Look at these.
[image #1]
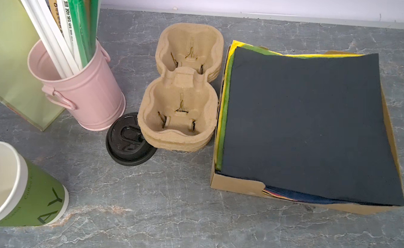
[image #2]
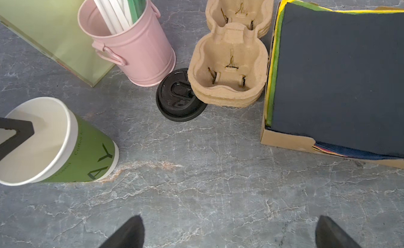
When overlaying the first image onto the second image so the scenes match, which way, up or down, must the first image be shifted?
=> Up
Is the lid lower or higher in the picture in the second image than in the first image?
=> Higher
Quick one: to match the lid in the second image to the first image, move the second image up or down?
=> Down
